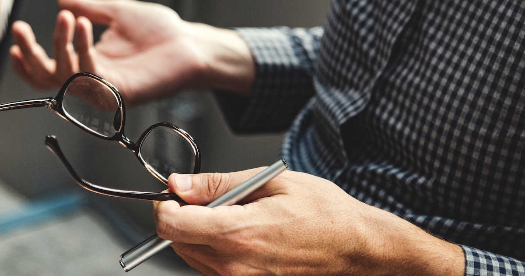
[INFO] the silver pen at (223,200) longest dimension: 12.9 cm
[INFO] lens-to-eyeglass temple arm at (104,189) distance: 36.7 cm
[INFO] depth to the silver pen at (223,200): 37.5 cm
